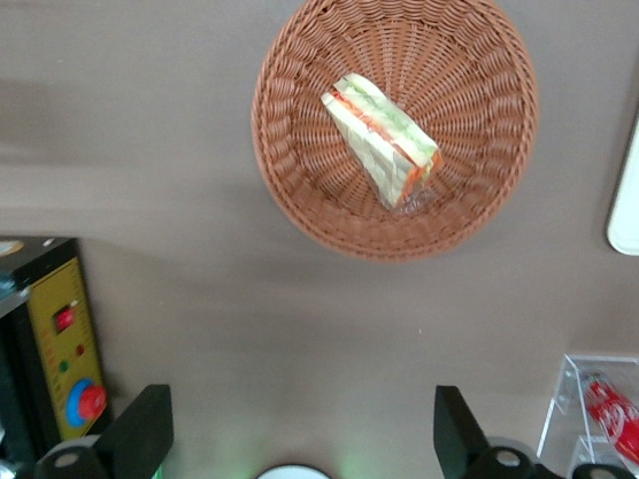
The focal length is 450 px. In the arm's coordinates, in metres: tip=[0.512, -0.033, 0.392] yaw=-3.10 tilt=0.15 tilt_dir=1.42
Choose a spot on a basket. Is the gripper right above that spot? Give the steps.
Basket: at (420, 31)
Going straight down, the gripper lands at: (337, 193)
Offset right in the picture ≈ 0.088 m
Offset up in the picture ≈ 0.172 m
Picture right, in the arm's axes = (cos(yaw), sin(yaw)) = (cos(-3.10), sin(-3.10)) = (-0.999, -0.042)
Picture up, in the arm's axes = (-sin(yaw), cos(yaw)) = (0.042, -0.999)
Move = offset right × picture right + offset up × picture up = 0.088 × (-0.999, -0.042) + 0.172 × (0.042, -0.999) = (-0.081, -0.176) m
Goal = tip + move = (0.512, -0.033) + (-0.081, -0.176) = (0.431, -0.209) m
Length of the move = √((-0.081)² + (-0.176)²) = 0.194 m
Lined up (within 0.02 m)? 0.194 ≥ 0.02, so no
